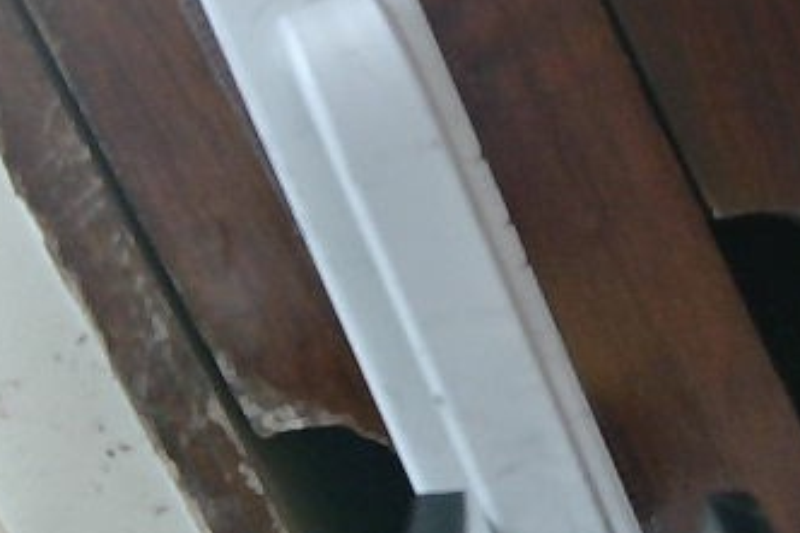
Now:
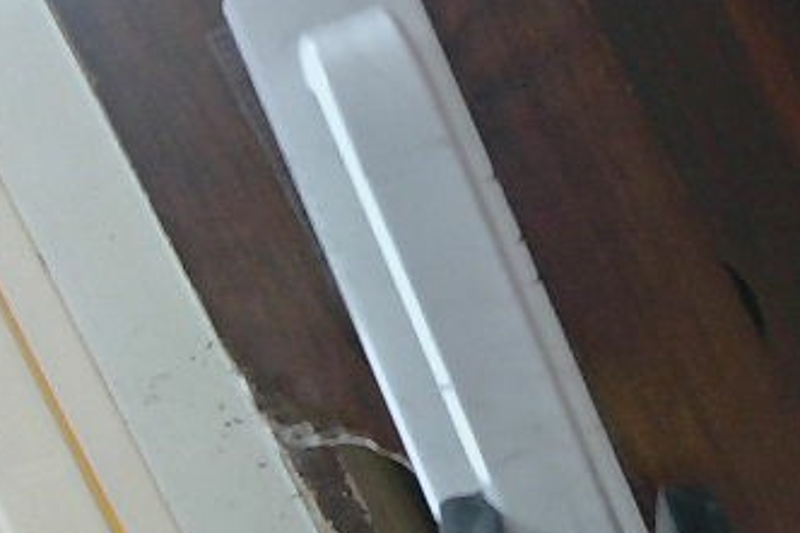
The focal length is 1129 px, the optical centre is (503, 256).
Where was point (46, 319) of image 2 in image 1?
out of view
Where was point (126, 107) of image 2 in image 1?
out of view
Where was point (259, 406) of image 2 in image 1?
[154, 432]
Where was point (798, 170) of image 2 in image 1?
out of view
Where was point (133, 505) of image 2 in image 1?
out of view
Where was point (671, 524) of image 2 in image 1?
on the gripper
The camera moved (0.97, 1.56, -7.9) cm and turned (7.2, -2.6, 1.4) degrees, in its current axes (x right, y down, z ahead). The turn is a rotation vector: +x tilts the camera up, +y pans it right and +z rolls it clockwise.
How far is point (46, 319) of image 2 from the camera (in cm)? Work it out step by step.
Match in image 1: out of view, so can't triangulate
Depth: about 24.8 cm
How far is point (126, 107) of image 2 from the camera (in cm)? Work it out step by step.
Match in image 1: out of view, so can't triangulate
Depth: about 24.7 cm
